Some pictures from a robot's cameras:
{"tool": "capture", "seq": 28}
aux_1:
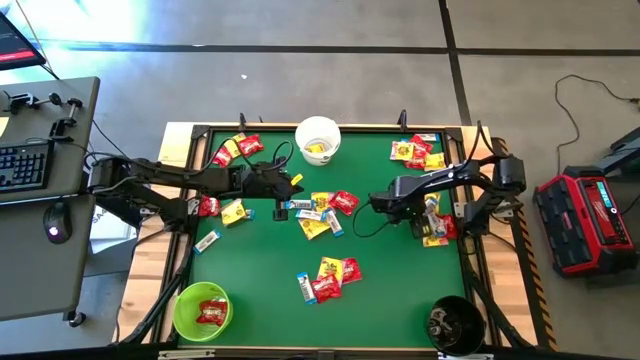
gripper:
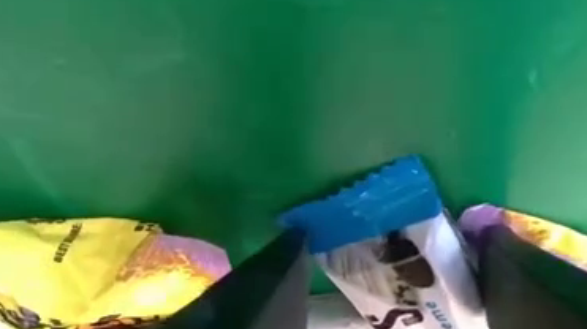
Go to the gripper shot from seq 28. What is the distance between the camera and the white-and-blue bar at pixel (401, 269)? 3.7 inches
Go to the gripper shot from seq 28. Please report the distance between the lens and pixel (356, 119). 3.5 inches
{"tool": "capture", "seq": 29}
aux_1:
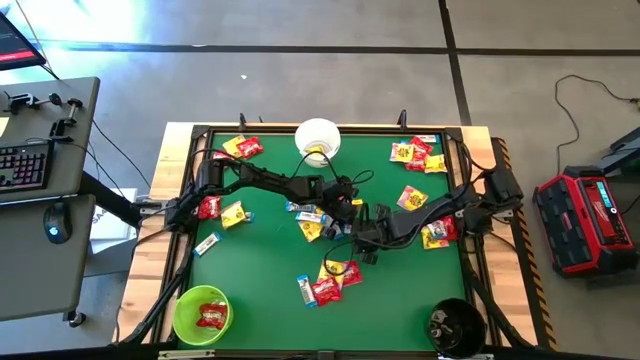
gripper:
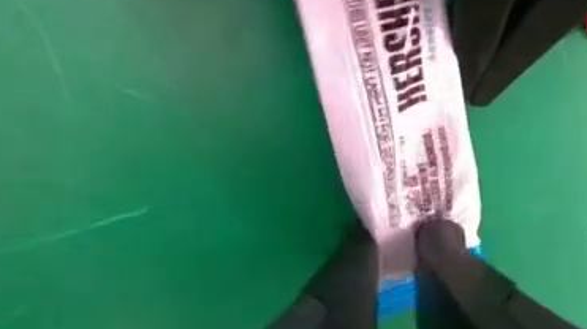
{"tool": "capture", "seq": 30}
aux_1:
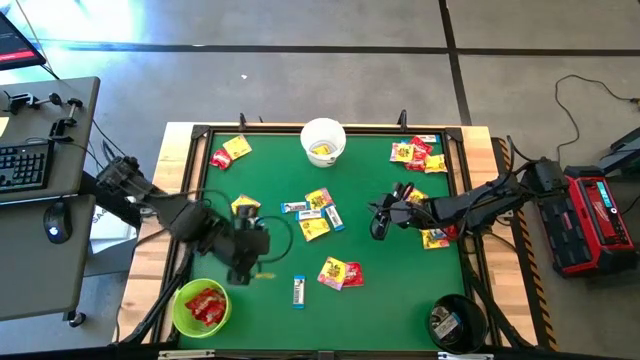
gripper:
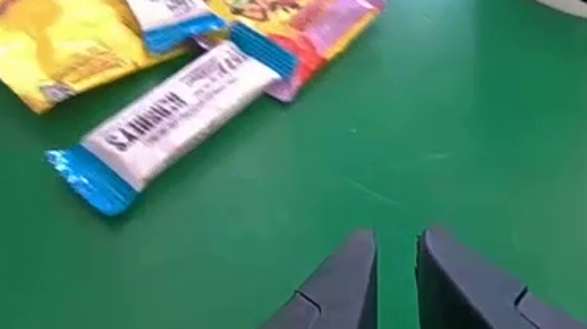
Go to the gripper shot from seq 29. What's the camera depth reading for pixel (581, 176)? 4.2 inches
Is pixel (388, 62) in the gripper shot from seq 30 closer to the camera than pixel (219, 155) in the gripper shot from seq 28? Nope
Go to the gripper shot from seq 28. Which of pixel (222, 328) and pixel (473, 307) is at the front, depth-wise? Pixel (222, 328)
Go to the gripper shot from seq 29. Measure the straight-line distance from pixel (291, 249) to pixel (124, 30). 2.0 inches
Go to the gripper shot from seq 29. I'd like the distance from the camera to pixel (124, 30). 3.7 inches
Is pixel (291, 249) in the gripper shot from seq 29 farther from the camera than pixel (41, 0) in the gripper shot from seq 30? Nope
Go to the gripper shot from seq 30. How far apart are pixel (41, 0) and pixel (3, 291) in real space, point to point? 4.9 inches
